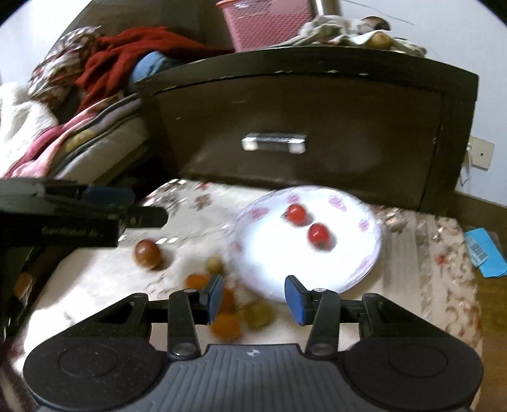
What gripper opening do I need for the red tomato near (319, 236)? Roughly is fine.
0.03 m

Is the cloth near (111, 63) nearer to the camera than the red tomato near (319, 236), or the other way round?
The red tomato

